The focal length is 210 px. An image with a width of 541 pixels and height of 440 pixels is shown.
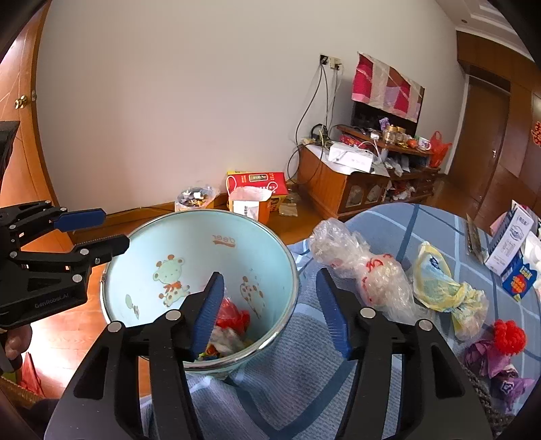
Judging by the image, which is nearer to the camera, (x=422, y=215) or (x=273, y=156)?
(x=422, y=215)

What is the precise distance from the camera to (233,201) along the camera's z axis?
100.1 centimetres

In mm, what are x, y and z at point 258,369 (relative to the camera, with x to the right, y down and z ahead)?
(-7, 122, 143)

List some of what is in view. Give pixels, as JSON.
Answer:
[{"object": "white-blue carton", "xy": [514, 244]}, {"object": "red pompom", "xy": [509, 335]}, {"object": "yellow bag", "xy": [443, 288]}, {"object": "clear plastic bag", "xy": [365, 267]}]

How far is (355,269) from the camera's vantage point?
0.171 metres

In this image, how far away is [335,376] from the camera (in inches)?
4.50

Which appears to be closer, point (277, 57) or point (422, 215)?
point (422, 215)

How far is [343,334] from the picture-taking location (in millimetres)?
71

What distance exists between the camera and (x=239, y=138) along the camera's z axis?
1.212 m

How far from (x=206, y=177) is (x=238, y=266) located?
106.0 centimetres

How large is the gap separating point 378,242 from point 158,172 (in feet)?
4.060

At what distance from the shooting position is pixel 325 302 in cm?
10.0

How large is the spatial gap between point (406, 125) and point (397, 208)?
1.687 metres

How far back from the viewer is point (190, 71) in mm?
857

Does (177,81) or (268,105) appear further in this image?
(268,105)

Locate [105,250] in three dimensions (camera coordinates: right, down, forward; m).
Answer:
(-0.124, 0.022, 0.123)

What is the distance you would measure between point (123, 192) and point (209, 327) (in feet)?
4.424

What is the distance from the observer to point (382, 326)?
6.6 centimetres
